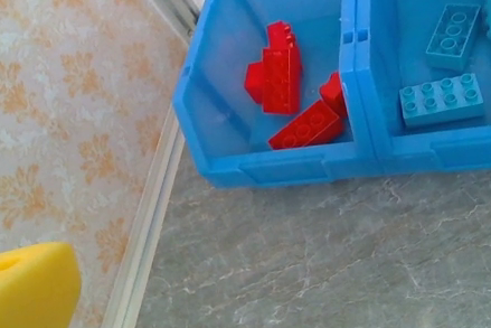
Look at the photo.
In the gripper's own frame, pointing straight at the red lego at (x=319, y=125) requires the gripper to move down.
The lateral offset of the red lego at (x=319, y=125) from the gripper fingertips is 2.1 cm right.
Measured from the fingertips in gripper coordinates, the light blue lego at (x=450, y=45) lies 14.0 cm right, 5.5 cm down and 31.4 cm forward.
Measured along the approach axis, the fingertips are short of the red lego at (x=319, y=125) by 27.7 cm.
